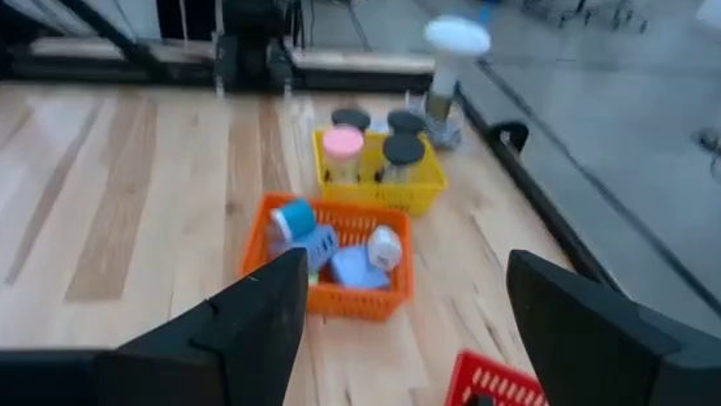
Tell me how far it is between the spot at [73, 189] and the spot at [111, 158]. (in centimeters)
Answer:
7
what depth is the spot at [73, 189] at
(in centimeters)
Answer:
48
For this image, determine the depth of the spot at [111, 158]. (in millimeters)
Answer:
533
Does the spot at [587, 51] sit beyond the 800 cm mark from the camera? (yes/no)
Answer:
no
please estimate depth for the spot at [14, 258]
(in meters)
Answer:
0.41
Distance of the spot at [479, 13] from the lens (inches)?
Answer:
164
